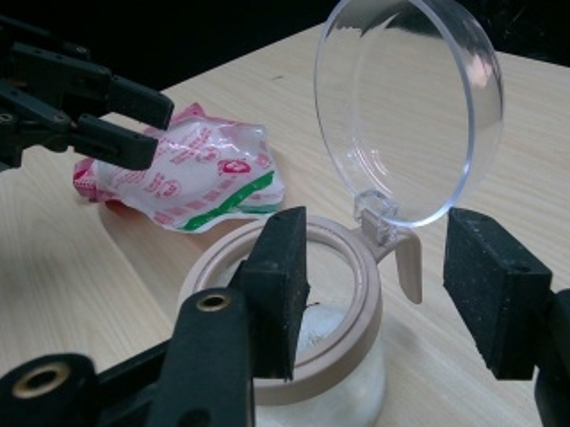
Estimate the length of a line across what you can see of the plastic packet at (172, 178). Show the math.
True size: about 13.4 cm
Opposite edges: (109, 200), (266, 146)
Size in pixels = sqrt((266 - 109)^2 + (200 - 146)^2) = 166 px
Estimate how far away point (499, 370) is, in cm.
7.6
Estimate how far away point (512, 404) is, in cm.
19.6
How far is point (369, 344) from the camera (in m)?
0.142
